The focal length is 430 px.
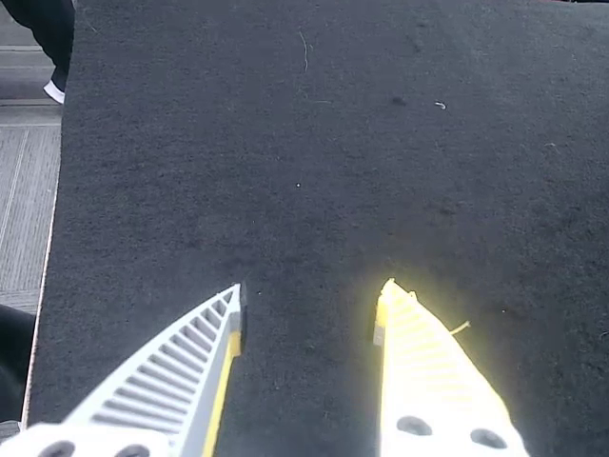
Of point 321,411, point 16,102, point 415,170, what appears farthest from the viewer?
point 16,102

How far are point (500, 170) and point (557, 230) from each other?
0.053 meters

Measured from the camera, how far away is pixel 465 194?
281mm

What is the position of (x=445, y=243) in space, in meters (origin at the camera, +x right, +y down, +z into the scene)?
(0.091, 0.012, 0.260)

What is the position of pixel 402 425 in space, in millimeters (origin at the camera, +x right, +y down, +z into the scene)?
(19, 36, 78)

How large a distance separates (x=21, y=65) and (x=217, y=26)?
3.994ft

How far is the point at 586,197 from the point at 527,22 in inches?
7.86

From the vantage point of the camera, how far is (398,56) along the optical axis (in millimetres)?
352

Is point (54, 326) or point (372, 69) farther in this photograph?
point (372, 69)

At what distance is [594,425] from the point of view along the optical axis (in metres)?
0.211

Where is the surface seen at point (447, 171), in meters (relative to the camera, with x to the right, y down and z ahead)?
(0.102, -0.034, 0.290)

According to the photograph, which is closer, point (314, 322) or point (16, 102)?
point (314, 322)

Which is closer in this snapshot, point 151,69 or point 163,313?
point 163,313

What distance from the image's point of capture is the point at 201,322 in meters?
0.111

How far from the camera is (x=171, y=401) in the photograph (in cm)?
8.5

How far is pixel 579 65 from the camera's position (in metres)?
0.362

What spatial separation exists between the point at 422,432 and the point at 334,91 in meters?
0.280

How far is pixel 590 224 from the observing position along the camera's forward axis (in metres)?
0.274

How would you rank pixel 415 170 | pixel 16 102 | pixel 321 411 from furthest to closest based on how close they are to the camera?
pixel 16 102 → pixel 415 170 → pixel 321 411

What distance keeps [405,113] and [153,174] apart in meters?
0.182

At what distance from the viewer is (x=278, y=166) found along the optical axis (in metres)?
0.281

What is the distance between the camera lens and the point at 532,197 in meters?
0.283

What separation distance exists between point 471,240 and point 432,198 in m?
0.035
